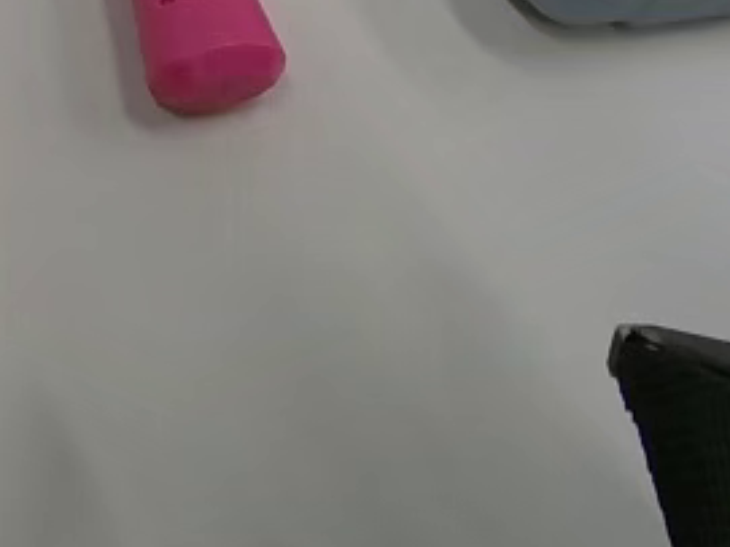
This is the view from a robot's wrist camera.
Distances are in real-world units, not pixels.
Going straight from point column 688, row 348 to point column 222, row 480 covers 8.0 centimetres.
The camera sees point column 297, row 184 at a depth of 17.7 centimetres.
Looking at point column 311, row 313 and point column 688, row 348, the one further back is point column 311, row 313.
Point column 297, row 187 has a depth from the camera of 17.7 centimetres.
